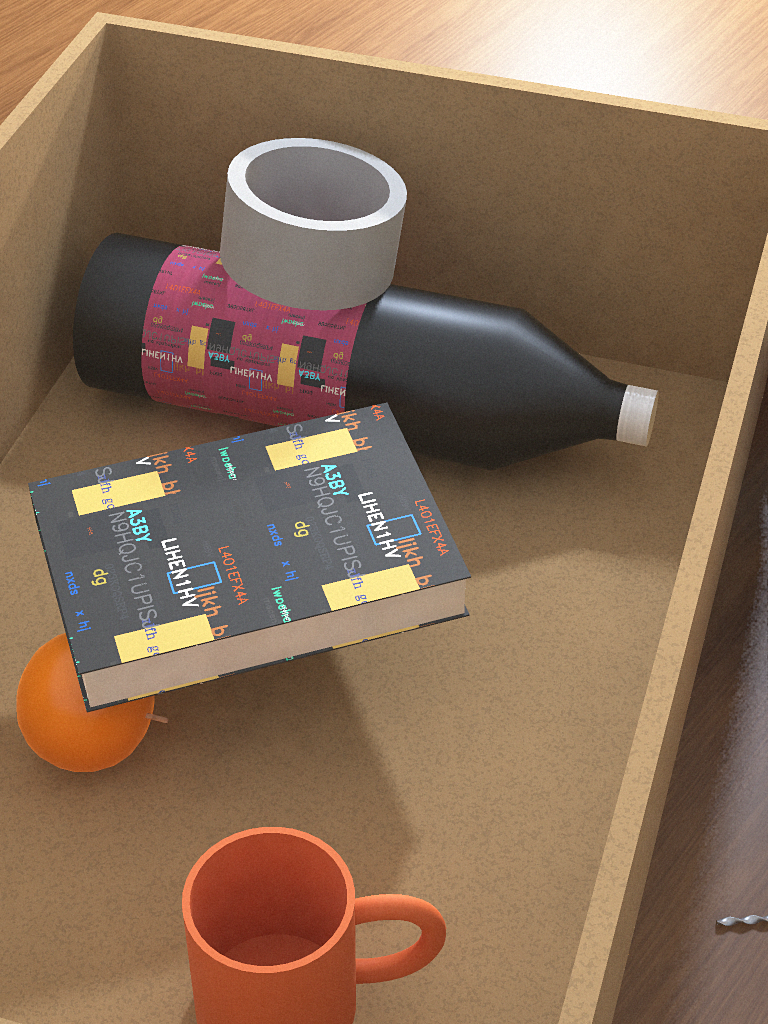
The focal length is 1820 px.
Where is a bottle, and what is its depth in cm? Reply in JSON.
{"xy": [344, 359], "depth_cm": 94.7}
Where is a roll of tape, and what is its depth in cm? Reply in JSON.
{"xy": [309, 247], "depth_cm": 91.7}
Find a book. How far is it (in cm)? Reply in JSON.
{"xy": [245, 554], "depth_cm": 81.3}
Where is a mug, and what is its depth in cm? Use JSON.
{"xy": [285, 921], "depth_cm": 76.8}
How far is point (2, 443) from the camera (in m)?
0.991
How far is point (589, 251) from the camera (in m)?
1.015
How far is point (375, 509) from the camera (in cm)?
83.2
